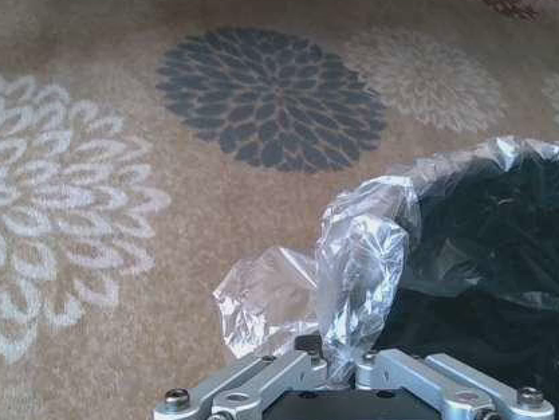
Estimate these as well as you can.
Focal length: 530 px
Along the camera's viewing axis, how much farther is the point at (241,48) than the point at (27,269), in millimeters? Answer in a sentence. -> My estimate is 372 millimetres.
What depth does the camera see the point at (361,99) at, in millimeters? Answer in a sentence. -> It's 926 millimetres away.
Depth of the point at (11,400) from the viewer, in millimeters? Answer in a sentence. -> I'd estimate 475 millimetres.
Find the real distance, not the image one, between the point at (361,99) and the point at (241,48). (in millimeters) Tell me briefly. -> approx 227 millimetres
Which of these is closer to the viewer: the point at (287,113) or the point at (304,40)? Tell me briefly. -> the point at (287,113)
Taking depth into account, what's the distance between the point at (27,269) and the point at (304,40), in millimeters? Answer in a sentence. -> My estimate is 661 millimetres.
